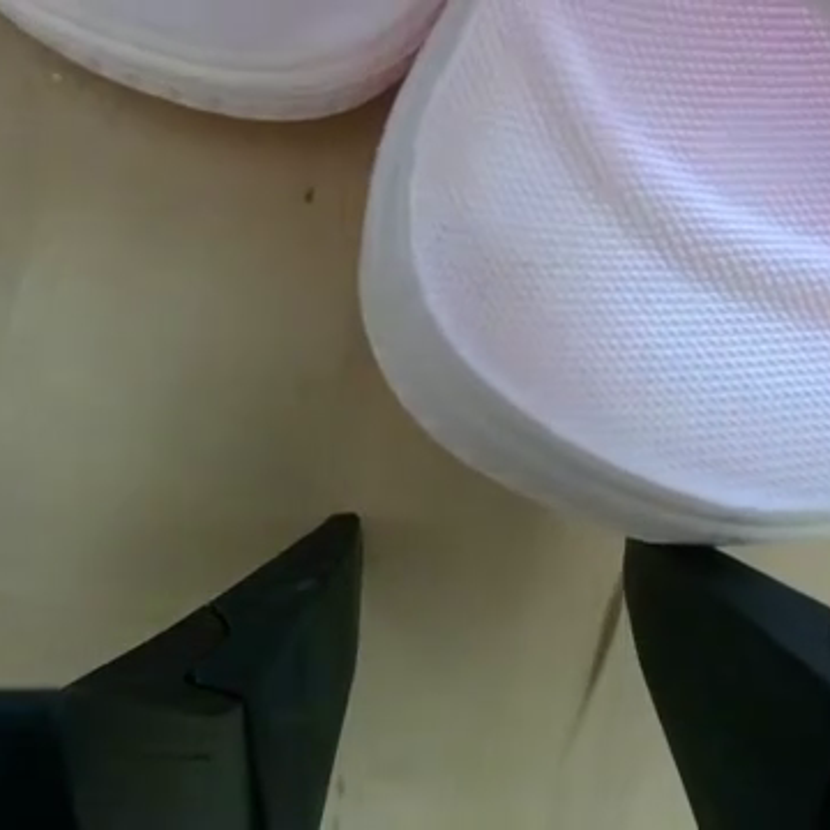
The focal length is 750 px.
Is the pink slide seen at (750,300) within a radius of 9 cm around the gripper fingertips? Yes
